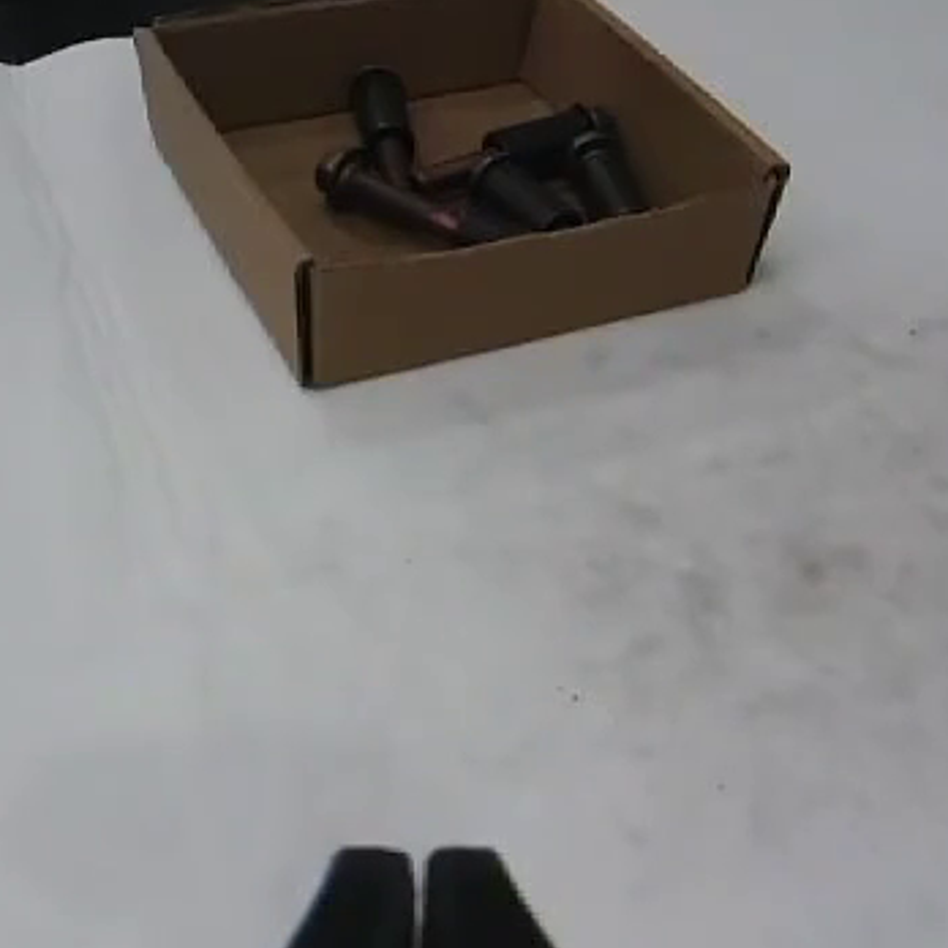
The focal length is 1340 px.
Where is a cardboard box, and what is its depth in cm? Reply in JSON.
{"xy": [360, 301], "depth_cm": 36.0}
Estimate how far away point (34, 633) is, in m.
0.31
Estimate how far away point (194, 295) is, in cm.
40.7
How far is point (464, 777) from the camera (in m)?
0.28
